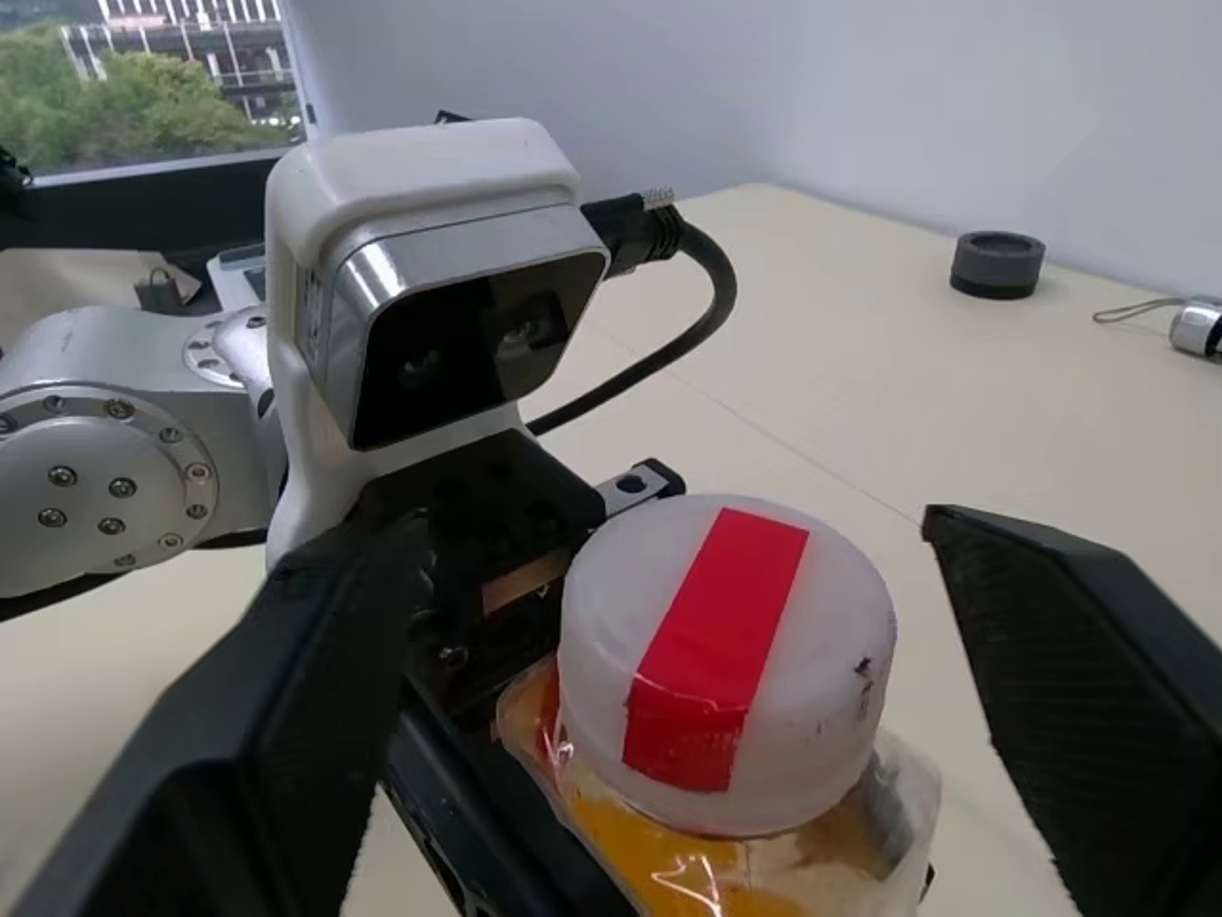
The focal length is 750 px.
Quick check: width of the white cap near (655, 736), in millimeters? 39 millimeters
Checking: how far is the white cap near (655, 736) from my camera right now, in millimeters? 84 millimeters
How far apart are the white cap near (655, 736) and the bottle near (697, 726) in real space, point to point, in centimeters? 0.6 centimeters
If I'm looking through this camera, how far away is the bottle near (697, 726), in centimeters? 8.1 centimeters
